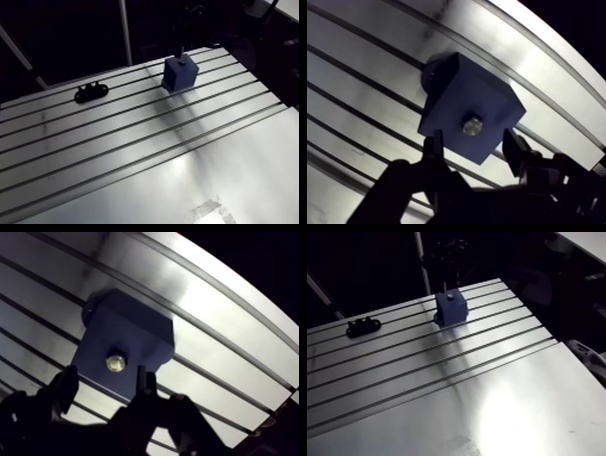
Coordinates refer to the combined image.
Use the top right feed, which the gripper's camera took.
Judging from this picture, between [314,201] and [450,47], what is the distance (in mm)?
370

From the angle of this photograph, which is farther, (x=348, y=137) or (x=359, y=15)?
(x=348, y=137)

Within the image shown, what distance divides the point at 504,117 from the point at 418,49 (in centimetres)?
12.1

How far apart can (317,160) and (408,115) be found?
0.609 ft

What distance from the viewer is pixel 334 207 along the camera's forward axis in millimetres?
355

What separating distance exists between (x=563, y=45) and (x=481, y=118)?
142mm

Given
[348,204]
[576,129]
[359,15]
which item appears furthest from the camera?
[348,204]

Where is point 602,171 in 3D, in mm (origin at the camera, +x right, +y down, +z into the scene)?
(1222, 480, 1577)

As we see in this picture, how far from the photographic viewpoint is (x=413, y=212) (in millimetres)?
367

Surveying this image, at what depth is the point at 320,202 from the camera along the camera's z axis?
1.150ft

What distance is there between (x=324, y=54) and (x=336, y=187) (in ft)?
0.721

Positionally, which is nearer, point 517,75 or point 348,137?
point 517,75

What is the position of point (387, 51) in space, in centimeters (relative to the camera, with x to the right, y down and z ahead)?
(-7.8, -7.1, 25.0)

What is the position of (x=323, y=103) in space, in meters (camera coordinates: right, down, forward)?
(-0.181, -0.012, 0.277)

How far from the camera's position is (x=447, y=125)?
21.1cm

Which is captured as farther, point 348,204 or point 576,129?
point 348,204

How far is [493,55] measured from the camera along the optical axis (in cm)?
25.2

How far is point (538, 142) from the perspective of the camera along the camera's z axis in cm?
31.3

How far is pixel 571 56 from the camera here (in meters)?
0.252

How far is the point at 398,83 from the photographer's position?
26.7 centimetres

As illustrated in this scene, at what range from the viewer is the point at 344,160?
0.319m

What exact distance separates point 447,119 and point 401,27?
0.117 metres

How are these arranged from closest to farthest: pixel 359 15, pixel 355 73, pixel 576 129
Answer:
pixel 359 15 < pixel 355 73 < pixel 576 129
